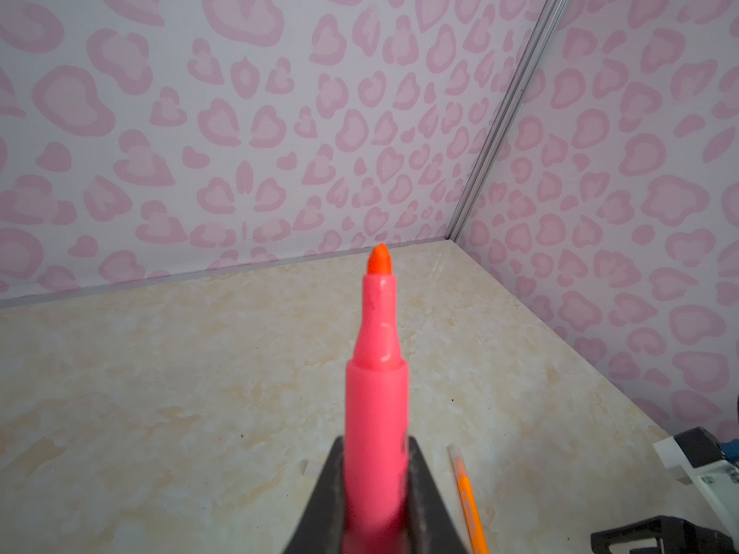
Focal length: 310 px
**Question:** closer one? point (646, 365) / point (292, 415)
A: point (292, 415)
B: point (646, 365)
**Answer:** A

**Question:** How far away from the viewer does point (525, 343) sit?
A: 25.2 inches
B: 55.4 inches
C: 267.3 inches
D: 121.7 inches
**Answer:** A

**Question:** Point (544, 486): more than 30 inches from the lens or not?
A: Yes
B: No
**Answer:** B

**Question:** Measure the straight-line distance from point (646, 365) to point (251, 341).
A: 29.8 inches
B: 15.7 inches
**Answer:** A

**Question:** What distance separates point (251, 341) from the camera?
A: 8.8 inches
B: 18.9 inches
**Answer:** B

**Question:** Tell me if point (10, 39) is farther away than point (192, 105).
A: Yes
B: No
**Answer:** B

